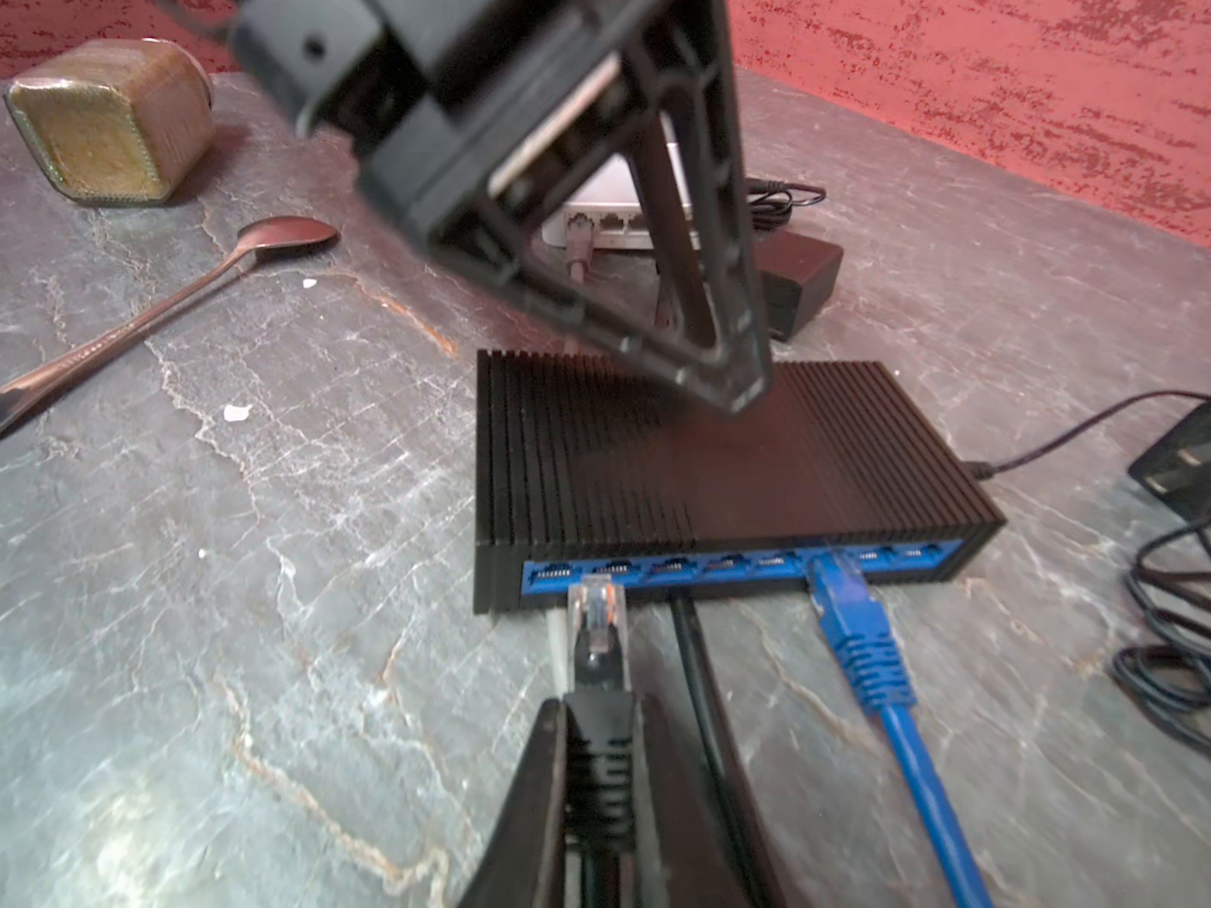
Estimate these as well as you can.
The brown jar is placed, relative to the switch, to the left in this shot.
Horizontal move in the image needed to bring the blue plug to the brown jar: left.
toward the brown jar, the camera-relative depth direction for the blue plug: farther
